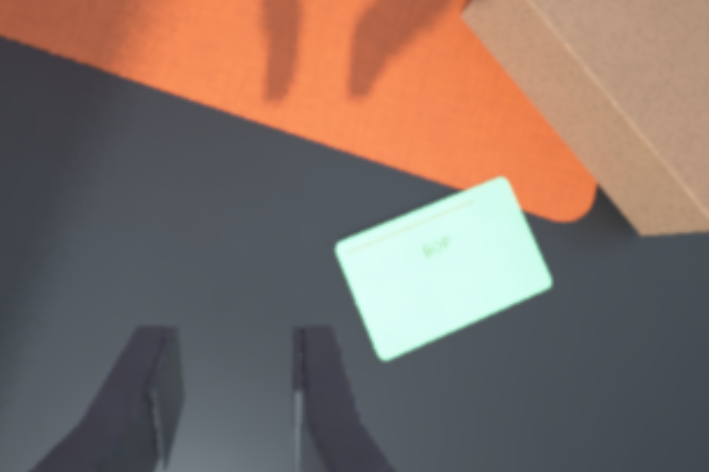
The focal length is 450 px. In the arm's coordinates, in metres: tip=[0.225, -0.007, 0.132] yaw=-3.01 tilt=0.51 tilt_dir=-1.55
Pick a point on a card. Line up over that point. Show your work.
Card: pixel (442, 268)
Going straight down, the gripper lands at: (245, 316)
Error right in the picture: about 0.086 m
Error up in the picture: about 0.021 m
Picture right, in the arm's axes = (cos(yaw), sin(yaw)) = (cos(-3.01), sin(-3.01)) = (-0.991, -0.131)
Picture up, in the arm's axes = (-sin(yaw), cos(yaw)) = (0.131, -0.991)
Move = error right * picture right + error up * picture up = 0.086 * (-0.991, -0.131) + 0.021 * (0.131, -0.991) = (-0.082, -0.032) m
Goal = tip + move = (0.225, -0.007) + (-0.082, -0.032) = (0.143, -0.039) m
Length of the move = sqrt((-0.082)^2 + (-0.032)^2) = 0.088 m
Lined up already (within 0.02 m)? 0.088 >= 0.02, so no
